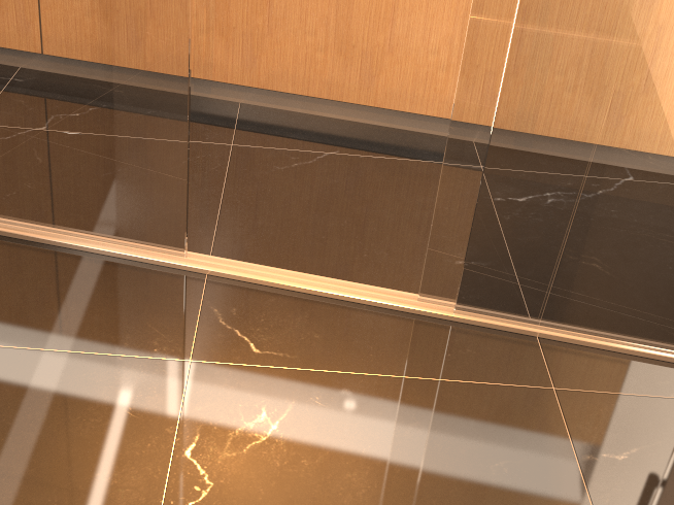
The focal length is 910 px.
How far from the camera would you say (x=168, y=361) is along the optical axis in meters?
2.47

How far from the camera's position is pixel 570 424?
243 centimetres

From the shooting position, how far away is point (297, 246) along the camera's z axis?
302cm

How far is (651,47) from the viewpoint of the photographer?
88.8 inches

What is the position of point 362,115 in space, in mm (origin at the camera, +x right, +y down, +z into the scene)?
(107, -582, 3887)

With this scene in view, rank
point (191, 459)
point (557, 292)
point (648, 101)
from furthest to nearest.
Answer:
point (557, 292) → point (648, 101) → point (191, 459)

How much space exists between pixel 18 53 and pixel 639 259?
185 cm

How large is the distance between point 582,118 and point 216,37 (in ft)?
6.13

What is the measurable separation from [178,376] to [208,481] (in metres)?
0.38

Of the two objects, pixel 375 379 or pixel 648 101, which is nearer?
pixel 648 101

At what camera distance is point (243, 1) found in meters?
3.66

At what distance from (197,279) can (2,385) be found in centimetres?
69

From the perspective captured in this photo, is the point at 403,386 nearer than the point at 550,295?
Yes

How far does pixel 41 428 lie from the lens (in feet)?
7.25

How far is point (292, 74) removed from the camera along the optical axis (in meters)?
3.78

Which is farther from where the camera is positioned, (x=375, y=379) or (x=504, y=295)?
(x=504, y=295)

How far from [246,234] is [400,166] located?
0.82 meters

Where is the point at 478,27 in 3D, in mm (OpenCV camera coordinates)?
(361, -575, 2329)

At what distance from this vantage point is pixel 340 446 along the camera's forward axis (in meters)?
2.27

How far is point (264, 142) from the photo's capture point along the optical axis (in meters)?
3.65

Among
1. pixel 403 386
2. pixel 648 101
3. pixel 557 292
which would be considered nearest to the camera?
pixel 648 101

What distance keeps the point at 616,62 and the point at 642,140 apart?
0.23 metres

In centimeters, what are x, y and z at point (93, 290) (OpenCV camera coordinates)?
(-72, 11, 270)
